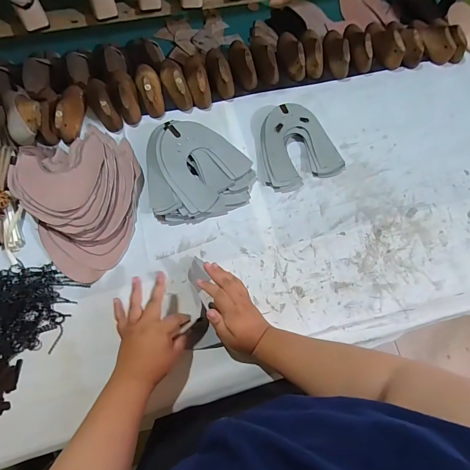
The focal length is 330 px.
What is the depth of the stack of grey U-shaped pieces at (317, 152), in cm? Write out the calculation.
Edge pixels: (289, 103), (289, 191)
Real size ≈ 18.8 cm
Apparent size = 191 - 103 = 88 px
Depth = focal length * real size / apparent size = 330 * 18.8 / 88 = 70.5 cm
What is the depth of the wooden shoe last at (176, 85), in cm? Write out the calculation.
Edge pixels: (166, 58), (185, 111)
Real size ≈ 12.4 cm
Apparent size = sqrt((185 - 166)^2 + (111 - 58)^2) = 56 px
Depth = focal length * real size / apparent size = 330 * 12.4 / 56 = 73.1 cm
